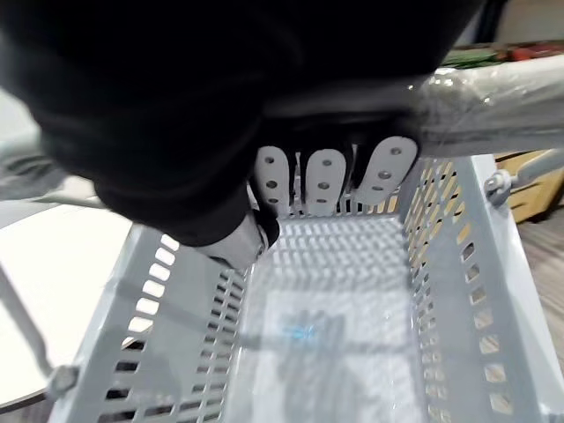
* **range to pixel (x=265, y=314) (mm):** 314
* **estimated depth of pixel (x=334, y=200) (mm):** 96
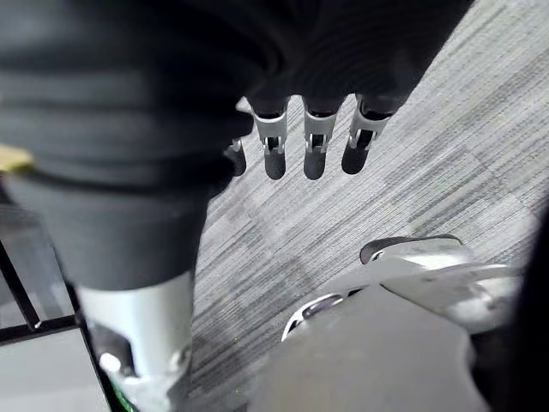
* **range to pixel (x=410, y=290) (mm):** 180
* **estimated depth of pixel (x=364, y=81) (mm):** 78
